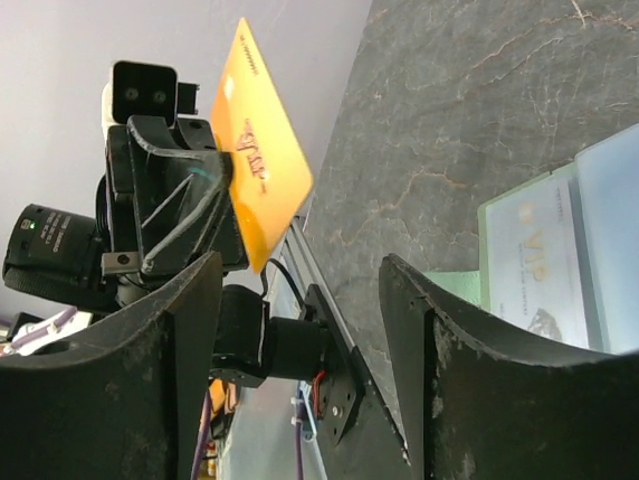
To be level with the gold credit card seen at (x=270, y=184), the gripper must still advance 0.02 meters.
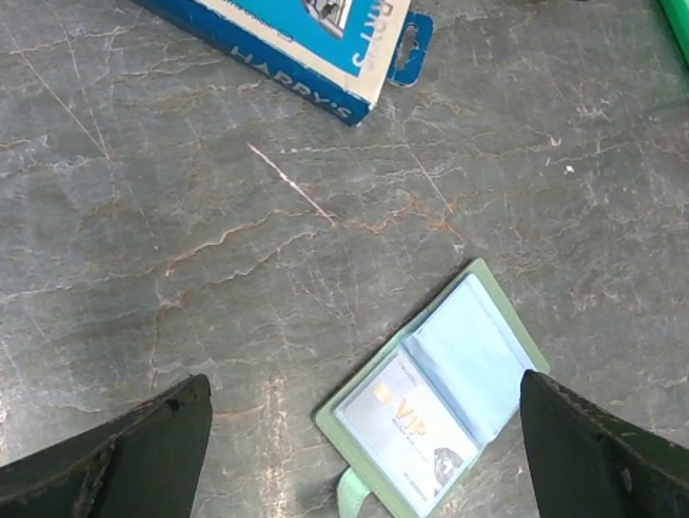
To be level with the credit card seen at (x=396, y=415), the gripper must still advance 0.09 meters.
